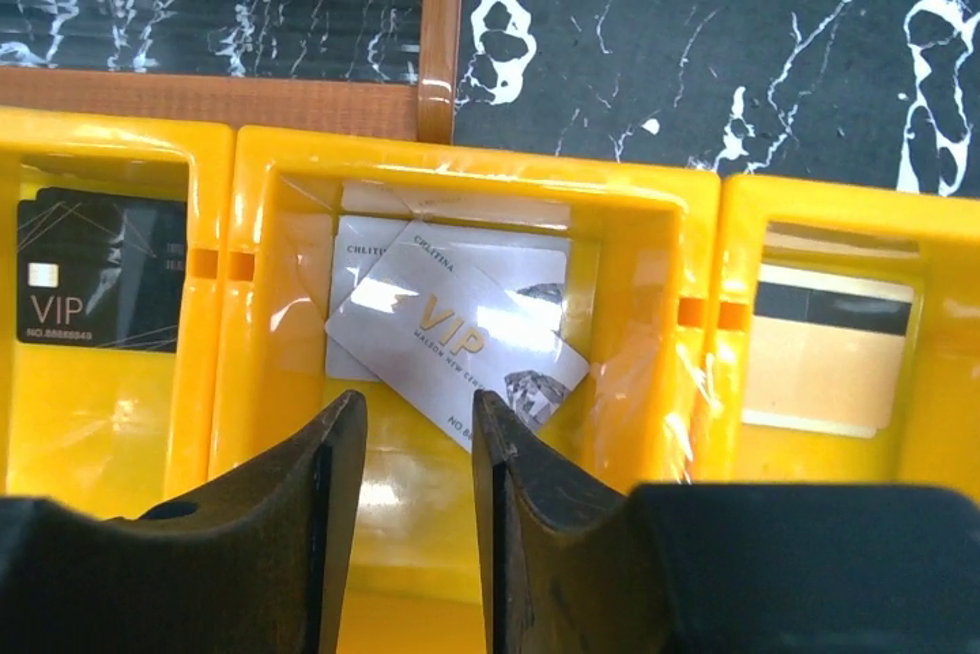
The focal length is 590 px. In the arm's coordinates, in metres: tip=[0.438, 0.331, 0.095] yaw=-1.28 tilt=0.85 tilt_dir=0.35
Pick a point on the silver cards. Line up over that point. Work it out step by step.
Silver cards: at (453, 342)
Spot straight below the gripper: (435, 374)
Offset right in the picture ≈ 0.008 m
Offset up in the picture ≈ 0.011 m
Picture right, in the arm's axes = (cos(yaw), sin(yaw)) = (cos(-1.28), sin(-1.28)) = (0.287, -0.958)
Picture up, in the arm's axes = (-sin(yaw), cos(yaw)) = (0.958, 0.287)
Move = offset right × picture right + offset up × picture up = 0.008 × (0.287, -0.958) + 0.011 × (0.958, 0.287) = (0.013, -0.005) m
Goal = tip + move = (0.438, 0.331) + (0.013, -0.005) = (0.451, 0.326) m
Distance to move = √(0.013² + (-0.005)²) = 0.014 m
Lined up before moving (within 0.02 m)? 0.014 < 0.02, so yes
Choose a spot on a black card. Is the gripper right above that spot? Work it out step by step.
Black card: at (101, 289)
Spot straight below the gripper: (435, 374)
Offset right in the picture ≈ -0.124 m
Offset up in the picture ≈ 0.032 m
Picture right, in the arm's axes = (cos(yaw), sin(yaw)) = (cos(-1.28), sin(-1.28)) = (0.287, -0.958)
Picture up, in the arm's axes = (-sin(yaw), cos(yaw)) = (0.958, 0.287)
Move = offset right × picture right + offset up × picture up = -0.124 × (0.287, -0.958) + 0.032 × (0.958, 0.287) = (-0.005, 0.128) m
Goal = tip + move = (0.438, 0.331) + (-0.005, 0.128) = (0.433, 0.459) m
Distance to move = √((-0.005)² + 0.128²) = 0.128 m
Lined up (within 0.02 m)? 0.128 ≥ 0.02, so no
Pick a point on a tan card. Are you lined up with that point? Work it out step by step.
Tan card: at (821, 360)
Spot straight below the gripper: (435, 374)
Offset right in the picture ≈ 0.143 m
Offset up in the picture ≈ 0.005 m
Picture right, in the arm's axes = (cos(yaw), sin(yaw)) = (cos(-1.28), sin(-1.28)) = (0.287, -0.958)
Picture up, in the arm's axes = (-sin(yaw), cos(yaw)) = (0.958, 0.287)
Move = offset right × picture right + offset up × picture up = 0.143 × (0.287, -0.958) + 0.005 × (0.958, 0.287) = (0.046, -0.136) m
Goal = tip + move = (0.438, 0.331) + (0.046, -0.136) = (0.484, 0.195) m
Distance to move = √(0.046² + (-0.136)²) = 0.144 m
Lined up (within 0.02 m)? 0.144 ≥ 0.02, so no
